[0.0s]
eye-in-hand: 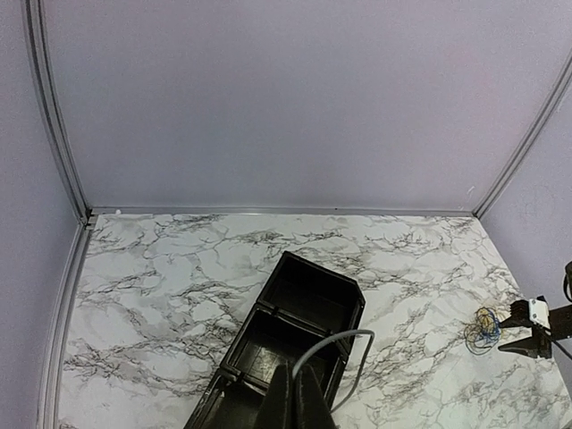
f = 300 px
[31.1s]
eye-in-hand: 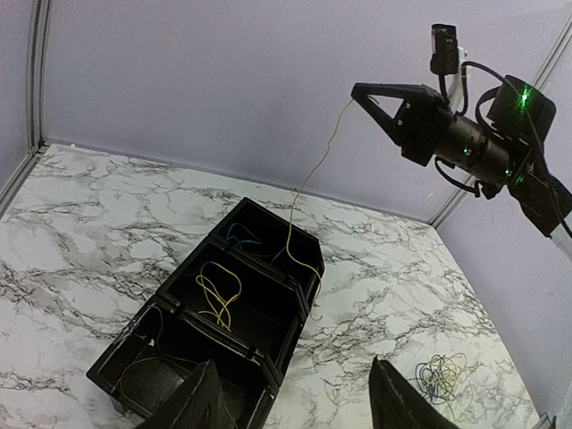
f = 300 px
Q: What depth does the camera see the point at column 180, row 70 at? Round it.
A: about 51 cm
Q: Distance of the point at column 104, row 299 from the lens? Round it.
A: about 34 cm
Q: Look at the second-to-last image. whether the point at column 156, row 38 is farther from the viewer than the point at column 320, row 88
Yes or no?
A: no
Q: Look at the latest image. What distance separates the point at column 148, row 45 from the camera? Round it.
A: about 46 cm
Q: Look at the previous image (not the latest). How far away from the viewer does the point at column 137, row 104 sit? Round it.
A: about 49 cm
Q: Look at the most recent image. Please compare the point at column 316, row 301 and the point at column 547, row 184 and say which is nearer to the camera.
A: the point at column 547, row 184
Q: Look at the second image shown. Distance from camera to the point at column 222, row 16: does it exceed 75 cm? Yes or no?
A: no
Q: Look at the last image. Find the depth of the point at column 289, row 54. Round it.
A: about 53 cm
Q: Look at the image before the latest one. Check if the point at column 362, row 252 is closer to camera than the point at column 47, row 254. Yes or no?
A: no
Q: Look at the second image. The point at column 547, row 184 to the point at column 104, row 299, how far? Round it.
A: about 54 cm
